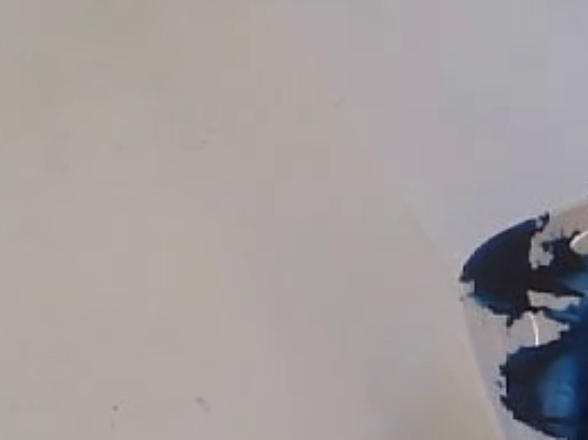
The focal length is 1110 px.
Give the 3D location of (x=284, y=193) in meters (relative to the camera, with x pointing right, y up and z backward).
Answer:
(-0.004, 0.010, -0.444)

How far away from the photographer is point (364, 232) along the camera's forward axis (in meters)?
0.430

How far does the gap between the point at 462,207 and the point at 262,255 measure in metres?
0.080

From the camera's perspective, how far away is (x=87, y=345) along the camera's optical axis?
409 mm

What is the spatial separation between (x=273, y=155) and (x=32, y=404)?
136 millimetres

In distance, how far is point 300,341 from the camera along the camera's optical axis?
403 mm

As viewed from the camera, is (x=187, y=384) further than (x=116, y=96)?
No

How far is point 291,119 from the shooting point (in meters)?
0.467

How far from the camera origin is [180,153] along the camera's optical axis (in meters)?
0.459

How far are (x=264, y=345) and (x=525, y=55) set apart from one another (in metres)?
0.178

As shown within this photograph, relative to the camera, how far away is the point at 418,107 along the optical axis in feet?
1.528

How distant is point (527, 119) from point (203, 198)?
138 millimetres

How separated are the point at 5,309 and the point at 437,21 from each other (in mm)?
222

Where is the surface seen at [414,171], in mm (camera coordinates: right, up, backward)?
(48, 20, -445)

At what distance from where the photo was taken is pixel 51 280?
42.6 cm

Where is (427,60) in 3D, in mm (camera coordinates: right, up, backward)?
(58, 69, -482)

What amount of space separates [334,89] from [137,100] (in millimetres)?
83

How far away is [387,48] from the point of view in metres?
0.487

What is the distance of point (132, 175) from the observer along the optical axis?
454 millimetres
